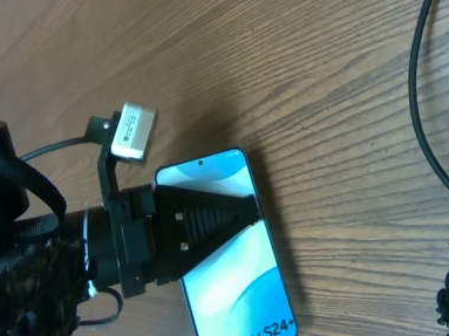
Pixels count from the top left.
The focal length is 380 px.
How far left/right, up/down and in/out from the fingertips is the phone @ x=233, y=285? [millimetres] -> left: 29, down: 161, forward: 140
